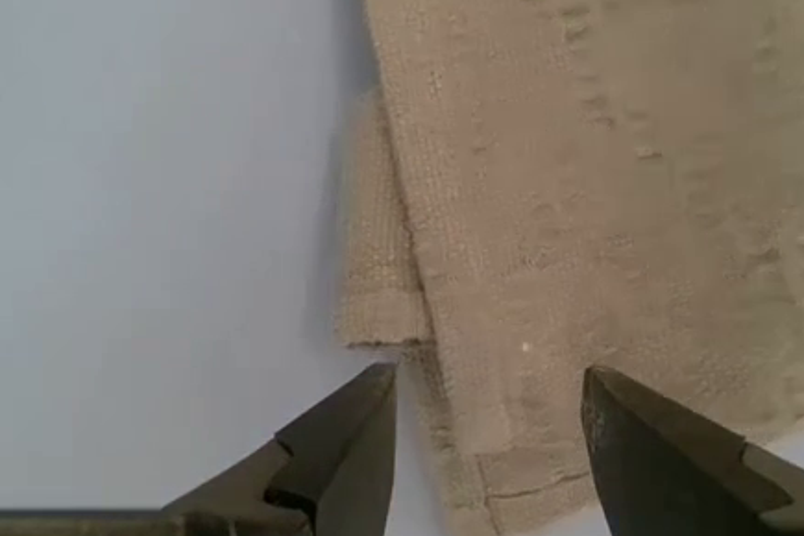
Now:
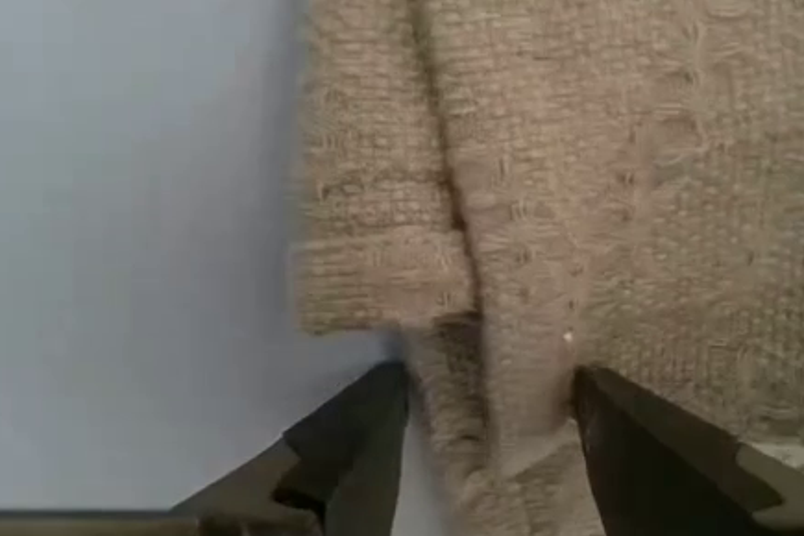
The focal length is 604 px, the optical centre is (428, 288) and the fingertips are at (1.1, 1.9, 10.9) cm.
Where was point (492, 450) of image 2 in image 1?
[458, 434]
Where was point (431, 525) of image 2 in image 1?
[419, 477]
